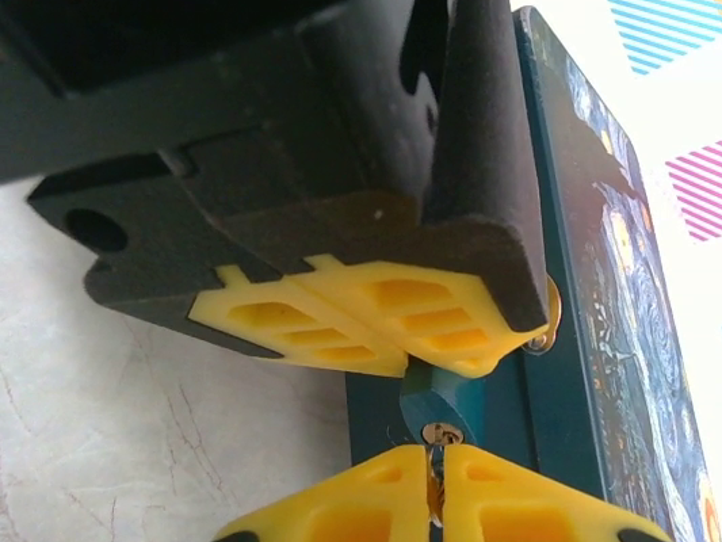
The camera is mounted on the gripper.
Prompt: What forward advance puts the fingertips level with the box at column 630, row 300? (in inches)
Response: 3.2 in

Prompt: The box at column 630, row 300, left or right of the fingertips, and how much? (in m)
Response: 0.063 m to the right

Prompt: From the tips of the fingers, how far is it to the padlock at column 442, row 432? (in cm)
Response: 1.2 cm

